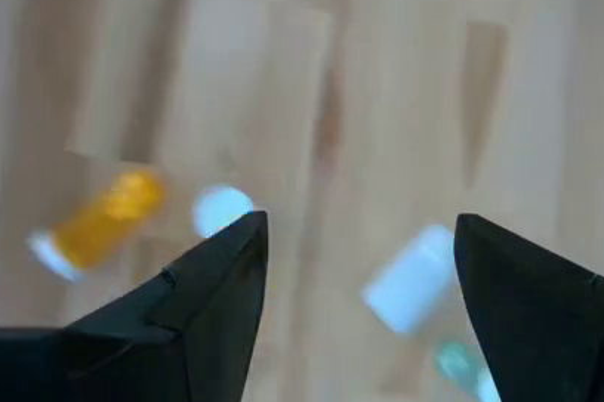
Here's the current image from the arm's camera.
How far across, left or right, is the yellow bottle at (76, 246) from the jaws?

Close to 139 mm left.

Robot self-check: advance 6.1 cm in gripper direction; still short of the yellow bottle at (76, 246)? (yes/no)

yes

